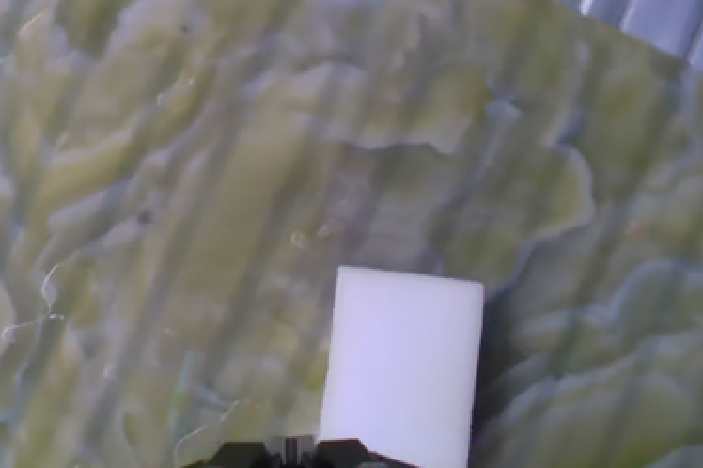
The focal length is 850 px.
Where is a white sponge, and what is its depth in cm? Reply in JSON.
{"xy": [405, 316], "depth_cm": 40.2}
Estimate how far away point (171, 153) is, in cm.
42.8
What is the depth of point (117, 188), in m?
0.43
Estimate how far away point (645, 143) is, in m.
0.44
